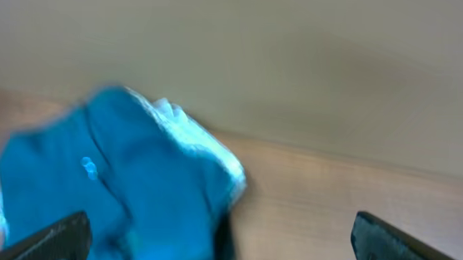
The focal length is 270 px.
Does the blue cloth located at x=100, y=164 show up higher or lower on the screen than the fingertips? higher
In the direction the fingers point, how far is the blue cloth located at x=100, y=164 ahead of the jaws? roughly 192 millimeters
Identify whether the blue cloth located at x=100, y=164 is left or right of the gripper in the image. left
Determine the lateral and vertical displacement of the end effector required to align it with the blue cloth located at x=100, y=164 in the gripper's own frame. left by 143 millimeters; down by 103 millimeters
